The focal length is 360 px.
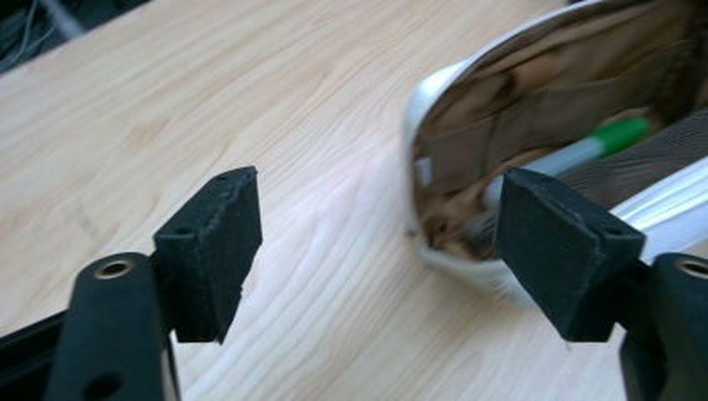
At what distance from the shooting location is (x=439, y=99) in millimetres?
169

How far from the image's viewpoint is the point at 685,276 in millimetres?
64

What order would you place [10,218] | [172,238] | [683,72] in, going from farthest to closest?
[10,218] → [683,72] → [172,238]

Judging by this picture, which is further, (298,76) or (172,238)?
(298,76)

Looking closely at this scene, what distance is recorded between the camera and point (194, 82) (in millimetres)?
326

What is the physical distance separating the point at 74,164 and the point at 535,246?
0.329 metres

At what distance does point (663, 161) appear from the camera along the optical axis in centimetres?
18.3

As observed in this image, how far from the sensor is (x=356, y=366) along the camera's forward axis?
195 millimetres

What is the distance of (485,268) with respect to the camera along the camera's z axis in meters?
0.145

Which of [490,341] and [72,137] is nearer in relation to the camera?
[490,341]

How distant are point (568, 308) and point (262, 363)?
16.7 centimetres

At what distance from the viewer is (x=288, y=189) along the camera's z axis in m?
0.258

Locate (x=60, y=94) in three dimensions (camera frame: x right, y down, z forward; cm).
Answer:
(-26.7, -9.7, 32.7)

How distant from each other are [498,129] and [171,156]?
0.779 ft

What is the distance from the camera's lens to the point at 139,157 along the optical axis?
282 mm

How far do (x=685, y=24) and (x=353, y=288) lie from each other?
0.255 meters

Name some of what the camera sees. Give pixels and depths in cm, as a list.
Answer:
- green cap (622, 134): 25.0 cm

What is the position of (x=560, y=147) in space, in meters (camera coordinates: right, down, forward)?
(0.143, -0.037, 0.251)
